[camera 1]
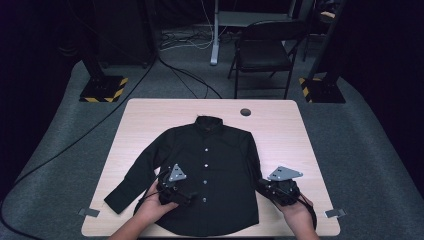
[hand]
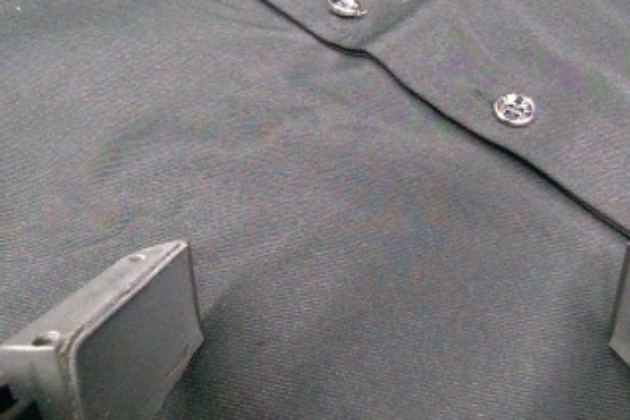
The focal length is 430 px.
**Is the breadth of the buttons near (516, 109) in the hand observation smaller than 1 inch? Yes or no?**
yes

